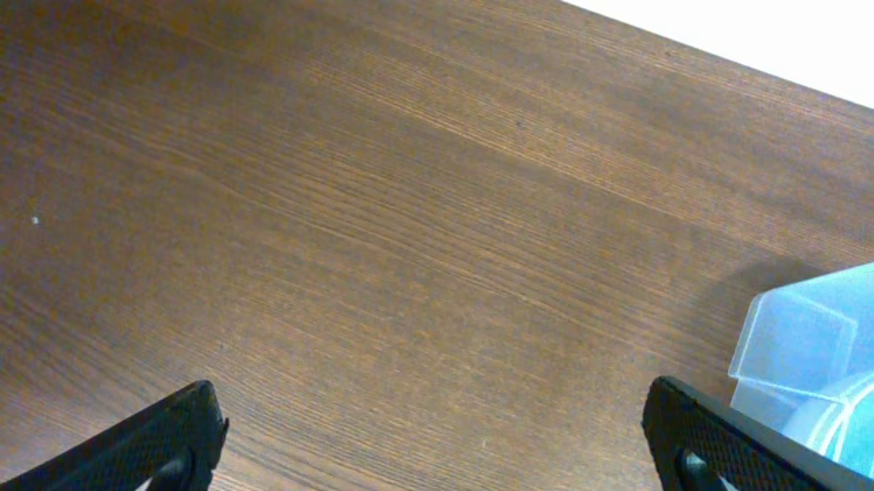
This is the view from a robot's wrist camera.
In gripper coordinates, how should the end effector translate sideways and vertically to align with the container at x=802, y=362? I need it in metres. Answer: Right: 0.253 m, then down: 0.135 m.
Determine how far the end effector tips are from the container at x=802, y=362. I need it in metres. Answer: 0.333 m.
